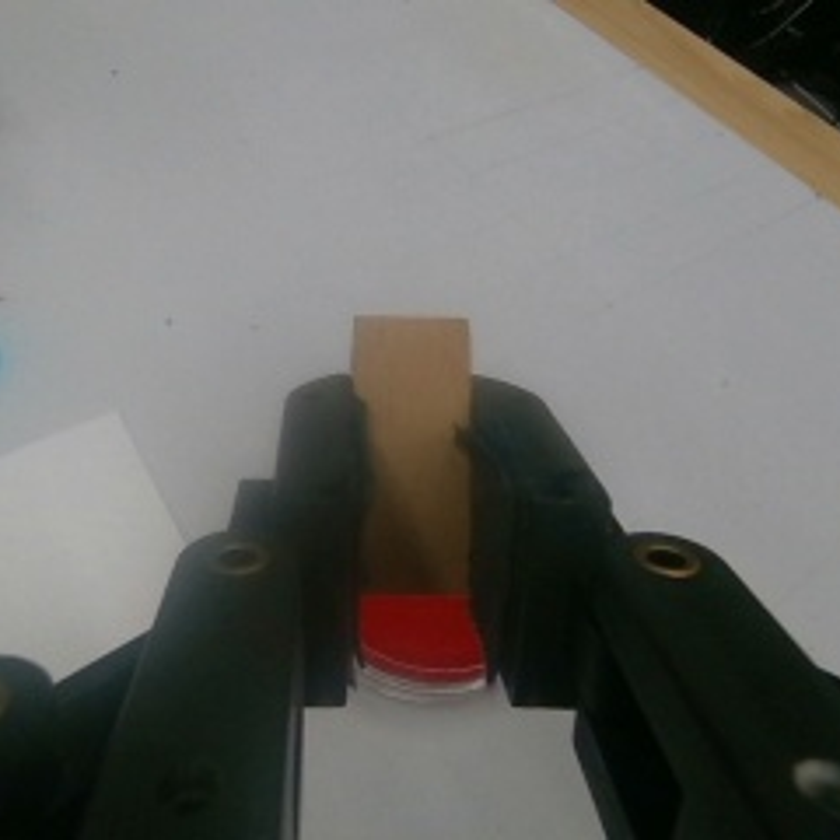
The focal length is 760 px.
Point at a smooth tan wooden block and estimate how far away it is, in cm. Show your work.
Pixel: (411, 351)
Edges: (413, 320), (413, 589)
Size in pixels = 589 - 320 = 269 px
Real size ≈ 3.5 cm
Depth = focal length * real size / size in pixels = 760 * 3.5 / 269 = 9.9 cm
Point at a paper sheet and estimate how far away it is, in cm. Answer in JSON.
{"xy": [15, 558], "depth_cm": 21.9}
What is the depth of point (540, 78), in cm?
39.6
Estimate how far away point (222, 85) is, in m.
0.361
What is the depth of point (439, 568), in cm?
9.7
